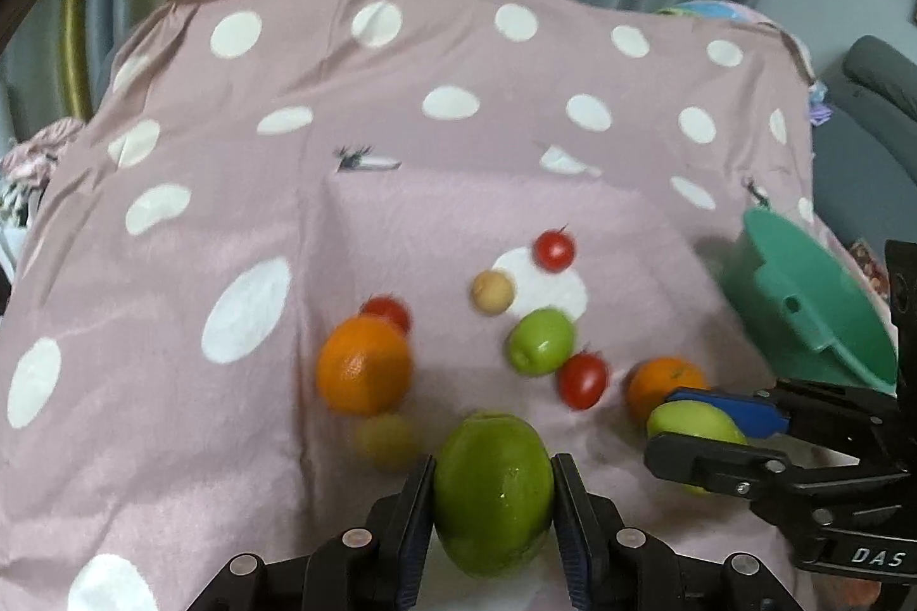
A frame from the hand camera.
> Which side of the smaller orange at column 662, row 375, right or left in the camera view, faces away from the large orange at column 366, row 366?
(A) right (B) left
(A)
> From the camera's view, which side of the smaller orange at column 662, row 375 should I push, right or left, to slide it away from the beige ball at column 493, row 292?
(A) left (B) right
(A)
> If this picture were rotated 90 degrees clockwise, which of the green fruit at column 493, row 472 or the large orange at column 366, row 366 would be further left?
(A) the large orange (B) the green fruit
(B)
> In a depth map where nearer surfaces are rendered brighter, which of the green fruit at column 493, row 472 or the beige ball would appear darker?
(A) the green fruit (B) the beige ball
(B)
